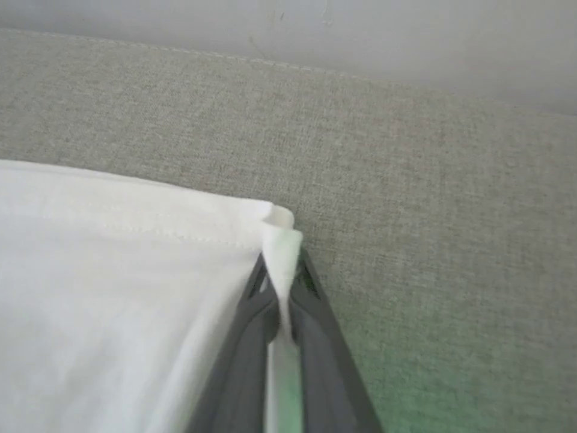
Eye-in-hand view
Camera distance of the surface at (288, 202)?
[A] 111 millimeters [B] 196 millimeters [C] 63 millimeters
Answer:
A
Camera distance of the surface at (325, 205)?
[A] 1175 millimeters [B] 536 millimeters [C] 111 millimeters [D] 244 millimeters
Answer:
C
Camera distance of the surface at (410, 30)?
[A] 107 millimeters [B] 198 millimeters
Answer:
B
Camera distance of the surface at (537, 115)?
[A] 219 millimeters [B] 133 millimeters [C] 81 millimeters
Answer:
B
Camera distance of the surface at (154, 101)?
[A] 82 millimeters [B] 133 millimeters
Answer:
B
